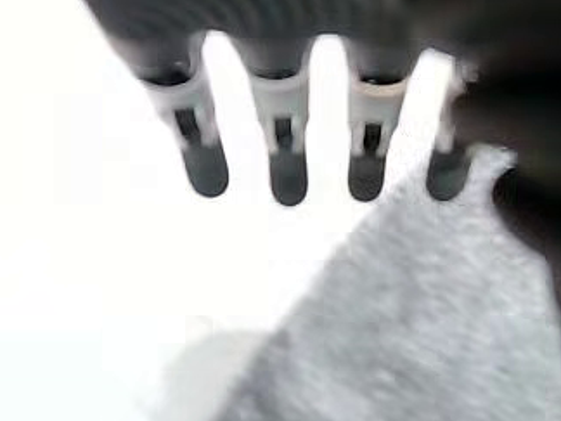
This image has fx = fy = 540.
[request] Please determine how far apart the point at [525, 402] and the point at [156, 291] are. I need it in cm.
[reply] 44.3 cm
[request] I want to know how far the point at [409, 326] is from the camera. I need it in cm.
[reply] 59.3 cm
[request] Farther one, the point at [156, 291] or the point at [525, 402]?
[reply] the point at [156, 291]
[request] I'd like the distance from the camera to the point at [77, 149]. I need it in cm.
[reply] 73.4 cm
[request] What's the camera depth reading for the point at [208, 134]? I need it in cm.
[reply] 14.5 cm
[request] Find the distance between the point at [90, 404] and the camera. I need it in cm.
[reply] 61.4 cm
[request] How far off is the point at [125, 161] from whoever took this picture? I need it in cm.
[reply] 72.0 cm
